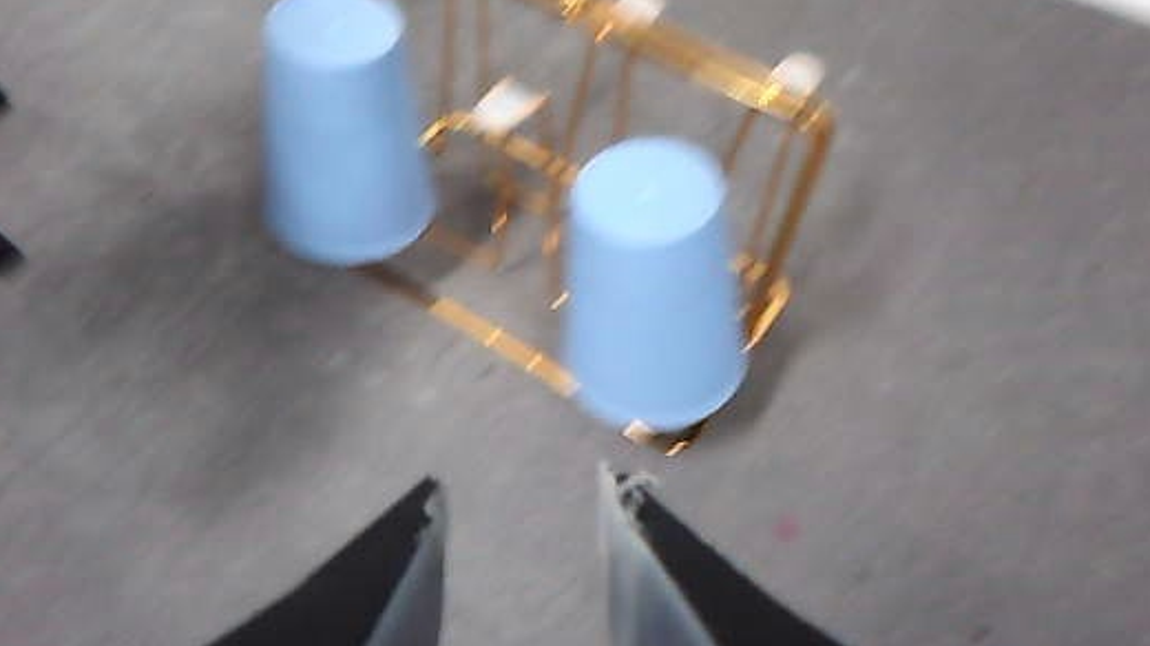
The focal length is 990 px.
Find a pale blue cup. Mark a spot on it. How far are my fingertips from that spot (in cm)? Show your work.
Where the fingertips would meet: pixel (540, 501), depth ≈ 13.4 cm
Pale blue cup: pixel (350, 200), depth ≈ 43.7 cm
Forward = object depth - fingertip depth = 43.7 - 13.4 = 30.3 cm
Right of the fingertips ≈ -8.4 cm
Down from the fingertips ≈ -7.3 cm
Distance = sqrt(forward^2 + right^2 + down^2) = sqrt(30.3^2 + (-8.4)^2 + (-7.3)^2) = 32.3 cm
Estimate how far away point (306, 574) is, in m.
0.424
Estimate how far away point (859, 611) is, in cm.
43.2
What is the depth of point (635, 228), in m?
0.359
